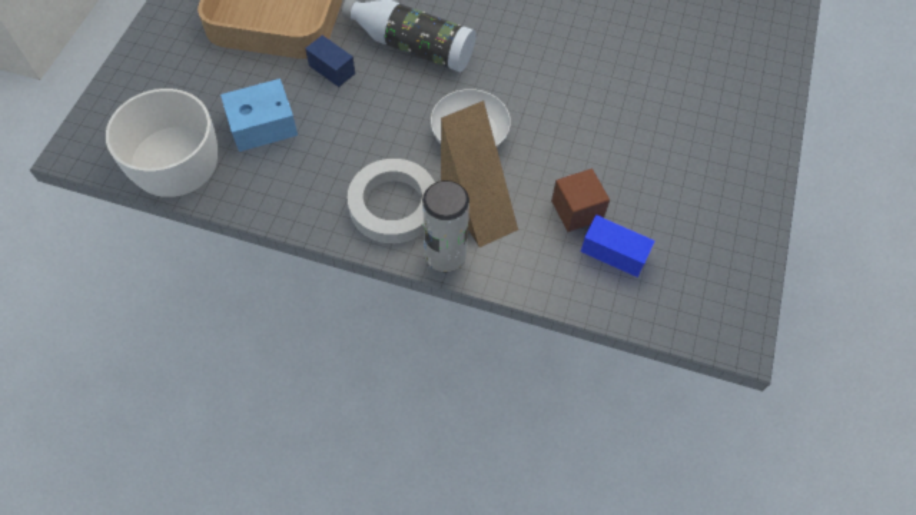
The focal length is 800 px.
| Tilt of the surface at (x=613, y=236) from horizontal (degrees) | 0° |
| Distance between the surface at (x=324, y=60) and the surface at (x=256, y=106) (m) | 0.120m |
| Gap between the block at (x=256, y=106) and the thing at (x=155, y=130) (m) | 0.020m |
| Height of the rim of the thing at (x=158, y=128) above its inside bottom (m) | 0.066m |
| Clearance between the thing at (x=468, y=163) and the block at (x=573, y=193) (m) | 0.057m |
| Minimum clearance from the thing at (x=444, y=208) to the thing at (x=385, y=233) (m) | 0.017m |
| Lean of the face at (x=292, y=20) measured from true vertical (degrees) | 90° |
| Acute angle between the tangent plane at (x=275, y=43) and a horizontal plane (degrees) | 90° |
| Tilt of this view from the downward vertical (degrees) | 28° |
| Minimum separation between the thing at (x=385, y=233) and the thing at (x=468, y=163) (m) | 0.012m |
